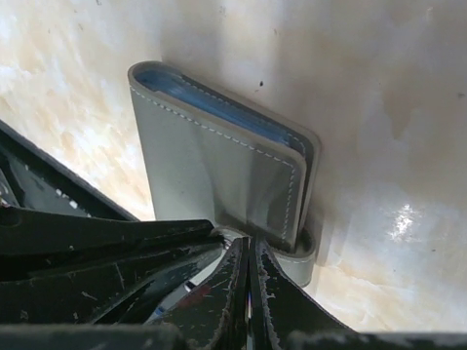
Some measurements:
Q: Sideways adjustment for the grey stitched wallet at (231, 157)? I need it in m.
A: Left: 0.006 meters
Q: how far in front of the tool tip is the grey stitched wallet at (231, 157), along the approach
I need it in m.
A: 0.015 meters
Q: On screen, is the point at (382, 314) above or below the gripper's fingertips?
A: Below
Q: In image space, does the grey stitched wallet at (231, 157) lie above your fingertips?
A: Yes
